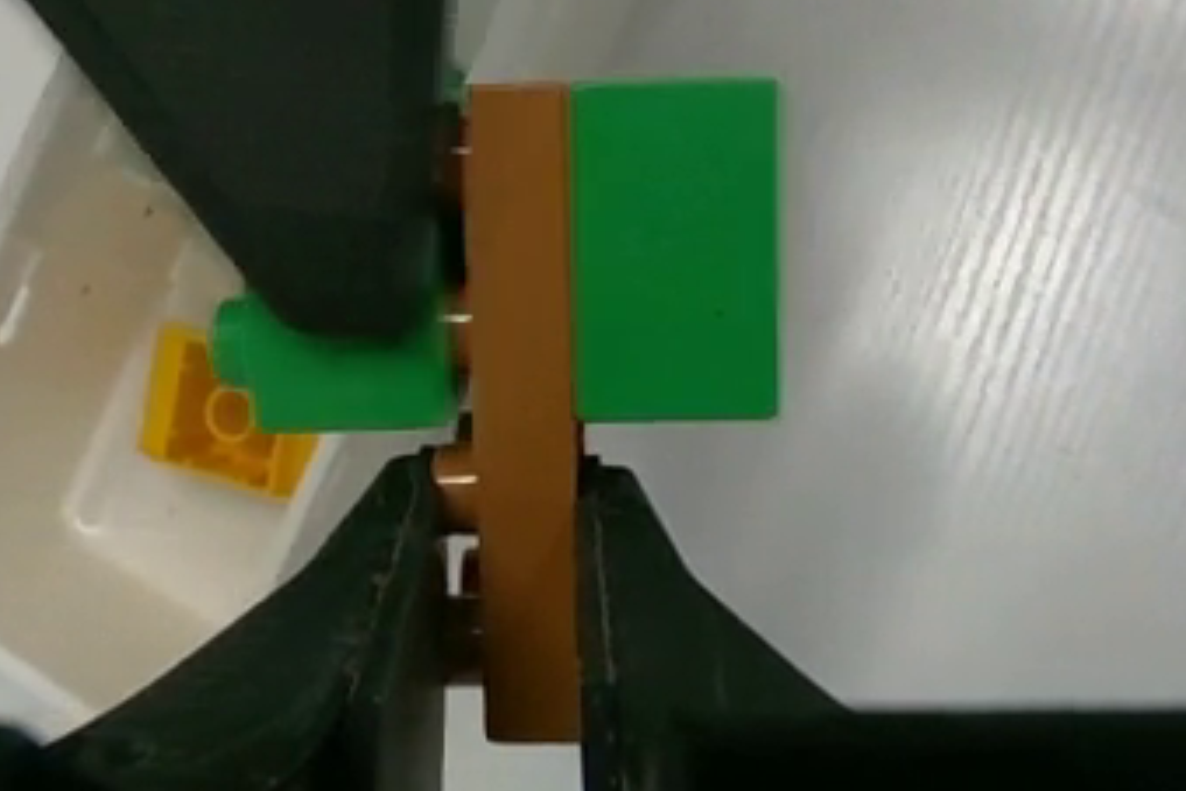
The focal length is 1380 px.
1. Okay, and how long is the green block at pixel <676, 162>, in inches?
Approximately 1.2 in.
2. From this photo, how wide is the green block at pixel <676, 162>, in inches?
Maybe 0.7 in.
